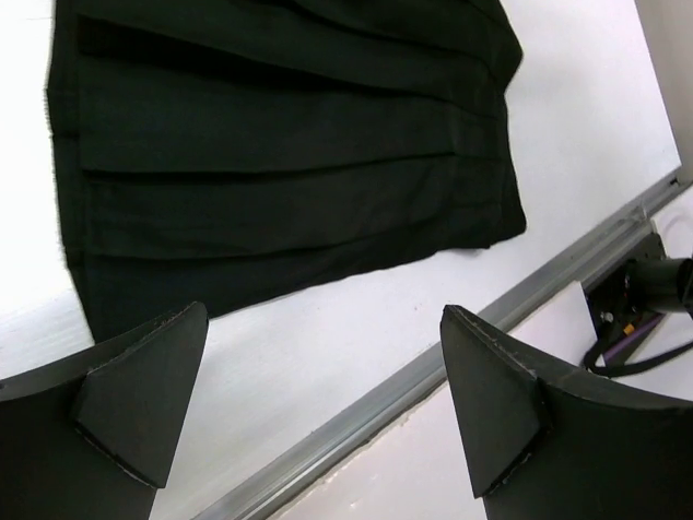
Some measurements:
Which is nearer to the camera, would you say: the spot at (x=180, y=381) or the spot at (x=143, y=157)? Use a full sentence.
Of the spot at (x=180, y=381) and the spot at (x=143, y=157), nearest the camera position is the spot at (x=180, y=381).

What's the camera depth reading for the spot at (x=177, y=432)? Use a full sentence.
The spot at (x=177, y=432) has a depth from the camera of 12.4 cm.

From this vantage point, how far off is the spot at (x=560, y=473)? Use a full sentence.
The spot at (x=560, y=473) lies at roughly 7.0 cm from the camera.

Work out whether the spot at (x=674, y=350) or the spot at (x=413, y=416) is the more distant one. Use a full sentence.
Of the spot at (x=674, y=350) and the spot at (x=413, y=416), the one sitting further away is the spot at (x=674, y=350).

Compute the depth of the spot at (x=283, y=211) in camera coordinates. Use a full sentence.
The range from the camera to the spot at (x=283, y=211) is 29.0 cm.

